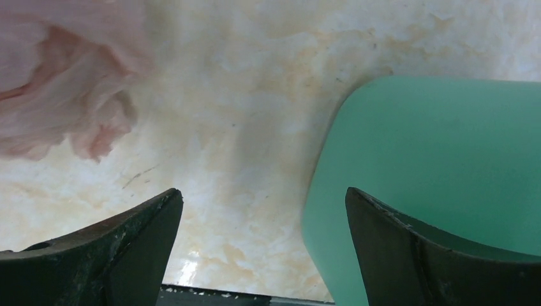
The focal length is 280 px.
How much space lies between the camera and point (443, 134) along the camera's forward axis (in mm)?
143

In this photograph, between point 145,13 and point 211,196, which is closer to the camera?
point 145,13

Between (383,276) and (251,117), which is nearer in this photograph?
(383,276)

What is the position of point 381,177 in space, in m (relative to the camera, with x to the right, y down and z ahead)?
(0.067, 0.014, 0.167)

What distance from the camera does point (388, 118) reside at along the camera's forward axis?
180 mm

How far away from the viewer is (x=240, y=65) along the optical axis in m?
0.200

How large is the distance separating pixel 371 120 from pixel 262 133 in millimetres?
83

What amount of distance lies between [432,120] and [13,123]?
0.616 ft

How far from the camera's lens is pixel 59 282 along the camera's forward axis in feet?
0.202

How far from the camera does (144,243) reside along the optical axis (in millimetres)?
102

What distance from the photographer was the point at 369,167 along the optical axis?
0.591 ft

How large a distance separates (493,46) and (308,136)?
202 mm

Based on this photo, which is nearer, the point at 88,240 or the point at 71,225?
the point at 88,240

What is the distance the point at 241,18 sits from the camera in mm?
190

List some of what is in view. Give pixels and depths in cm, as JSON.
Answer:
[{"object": "bin", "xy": [408, 159], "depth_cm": 15.4}]

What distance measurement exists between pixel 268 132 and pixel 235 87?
45mm

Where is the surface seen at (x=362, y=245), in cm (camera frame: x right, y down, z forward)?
(4.1, 4.1, 12.4)

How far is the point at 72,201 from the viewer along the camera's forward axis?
7.82 inches
